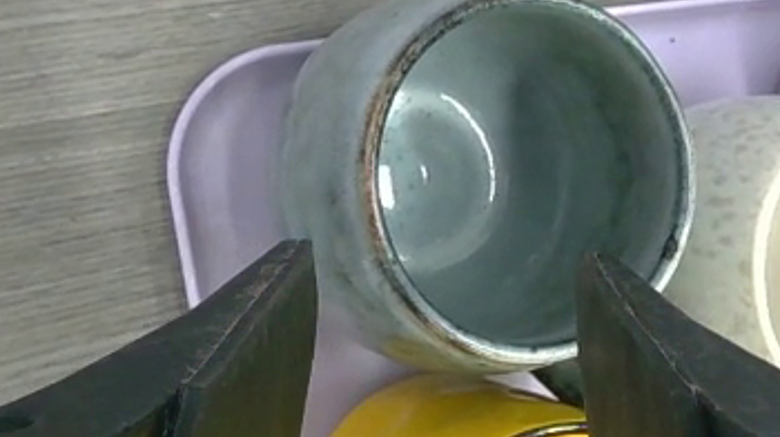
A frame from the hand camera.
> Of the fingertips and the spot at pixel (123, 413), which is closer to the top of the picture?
the fingertips
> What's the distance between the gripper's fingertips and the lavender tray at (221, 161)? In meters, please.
approx. 0.112 meters
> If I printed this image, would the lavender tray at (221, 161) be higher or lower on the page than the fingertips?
higher
